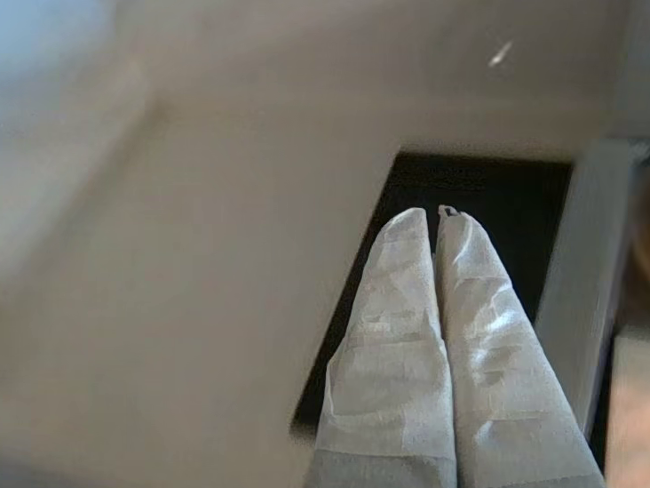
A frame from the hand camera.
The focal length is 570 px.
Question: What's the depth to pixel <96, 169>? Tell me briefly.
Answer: 975mm from the camera.

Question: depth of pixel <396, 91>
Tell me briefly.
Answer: 851mm or so.

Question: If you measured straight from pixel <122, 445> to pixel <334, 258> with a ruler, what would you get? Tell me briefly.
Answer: It's about 331mm.

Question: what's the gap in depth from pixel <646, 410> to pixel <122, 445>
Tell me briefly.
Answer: 151mm.

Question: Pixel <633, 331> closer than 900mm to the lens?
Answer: yes

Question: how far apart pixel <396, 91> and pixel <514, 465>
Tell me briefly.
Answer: It's about 823mm.

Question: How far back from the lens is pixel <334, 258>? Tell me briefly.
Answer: 742mm, roughly.

